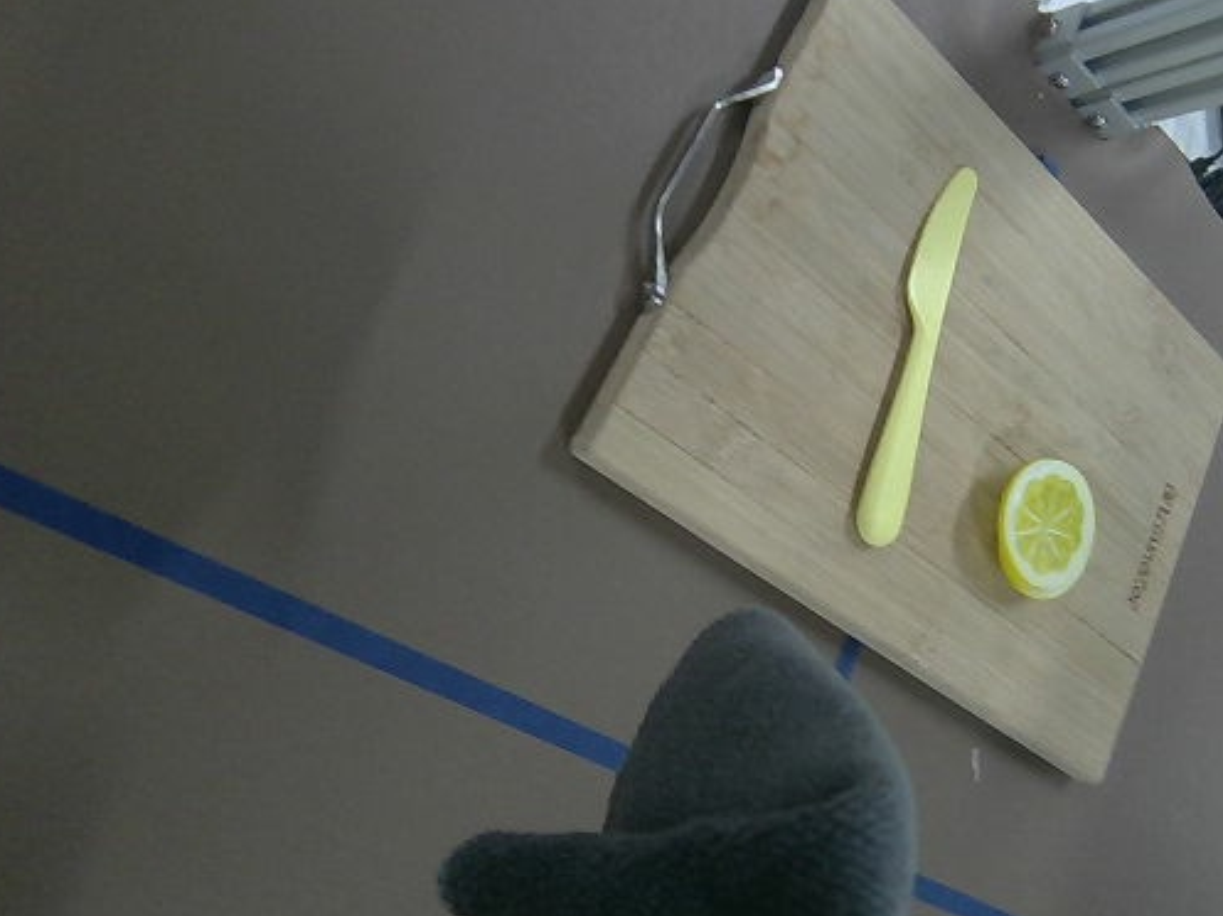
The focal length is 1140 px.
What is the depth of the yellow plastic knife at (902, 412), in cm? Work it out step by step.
Real size: about 16.7 cm
Edge pixels: (873, 545), (955, 172)
Size in pixels = sqrt((955 - 873)^2 + (545 - 172)^2) = 382 px
Distance = focal length * real size / size in pixels = 1140 * 16.7 / 382 = 49.8 cm
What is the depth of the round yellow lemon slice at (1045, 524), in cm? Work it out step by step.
Real size: about 6.1 cm
Edge pixels: (1045, 459), (1045, 597)
Size in pixels = 597 - 459 = 138 px
Distance = focal length * real size / size in pixels = 1140 * 6.1 / 138 = 50.4 cm
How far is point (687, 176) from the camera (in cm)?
43.8
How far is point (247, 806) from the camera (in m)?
0.342
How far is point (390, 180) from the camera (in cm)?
37.2
